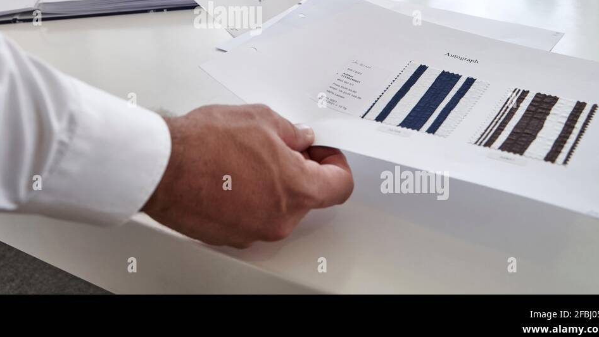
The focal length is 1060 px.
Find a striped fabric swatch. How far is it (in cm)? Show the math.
Location: (537, 126)
Edge pixels: (482, 129), (590, 122)
Size in pixels = √((590 - 482)² + (129 - 122)²) = 108 px
Real size ≈ 8.4 cm
Depth = focal length × real size / size in pixels = 1060 × 8.4 / 108 = 82.4 cm
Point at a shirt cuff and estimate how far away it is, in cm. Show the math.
Location: (104, 162)
Edge pixels: (63, 216), (144, 109)
Size in pixels = √((144 - 63)² + (216 - 109)²) = 134 px
Real size ≈ 9.5 cm
Depth = focal length × real size / size in pixels = 1060 × 9.5 / 134 = 75.1 cm
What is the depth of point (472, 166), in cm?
77.9
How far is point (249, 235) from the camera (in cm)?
76.4
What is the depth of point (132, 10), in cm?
122.3
